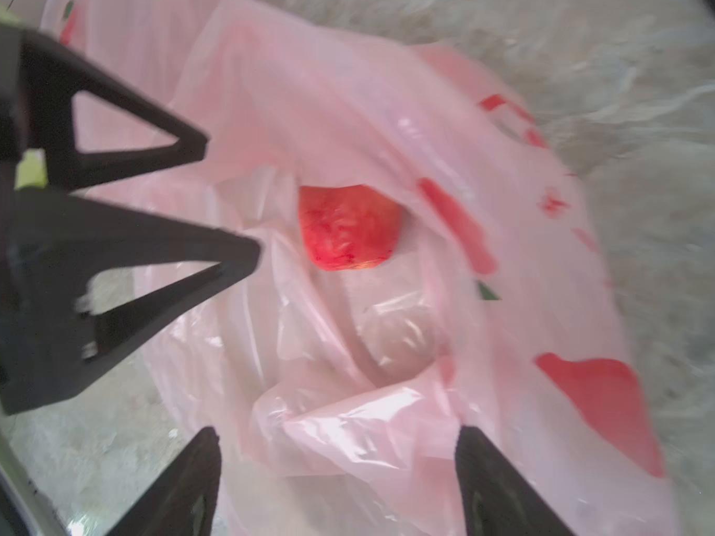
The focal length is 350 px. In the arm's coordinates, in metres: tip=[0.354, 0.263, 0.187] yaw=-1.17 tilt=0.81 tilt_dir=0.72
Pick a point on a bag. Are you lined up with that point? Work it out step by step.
Bag: pixel (336, 371)
Spot straight below the gripper: (416, 382)
Gap right in the image ~ -0.060 m
Gap up in the image ~ 0.006 m
Image right, in the arm's axes = (cos(yaw), sin(yaw)) = (cos(-1.17), sin(-1.17)) = (0.390, -0.921)
Image up, in the arm's axes = (-sin(yaw), cos(yaw)) = (0.921, 0.390)
Move = gap right * image right + gap up * image up = -0.060 * (0.390, -0.921) + 0.006 * (0.921, 0.390) = (-0.018, 0.058) m
New position = tip + move = (0.354, 0.263) + (-0.018, 0.058) = (0.336, 0.321) m
Length of the move = sqrt((-0.018)**2 + 0.058**2) = 0.061 m
Lined up (within 0.02 m)? 0.061 >= 0.02, so no
